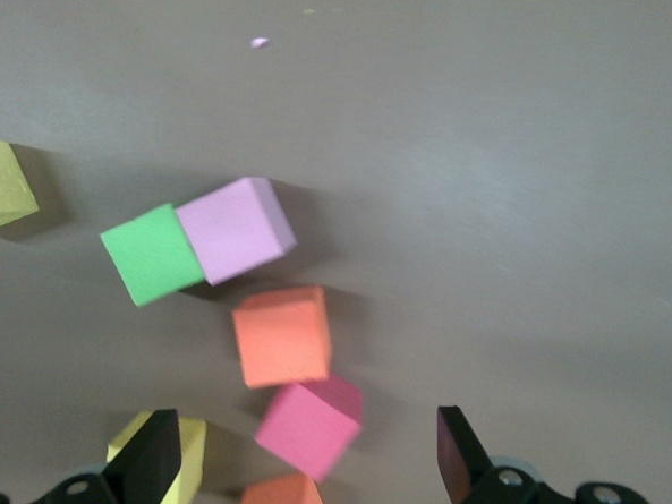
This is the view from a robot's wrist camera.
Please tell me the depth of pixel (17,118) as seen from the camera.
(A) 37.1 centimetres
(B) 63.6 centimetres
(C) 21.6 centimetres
(A) 37.1 centimetres

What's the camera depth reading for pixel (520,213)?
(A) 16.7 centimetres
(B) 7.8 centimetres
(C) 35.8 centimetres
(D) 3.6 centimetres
(C) 35.8 centimetres

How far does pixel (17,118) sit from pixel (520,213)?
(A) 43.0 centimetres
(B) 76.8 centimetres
(A) 43.0 centimetres

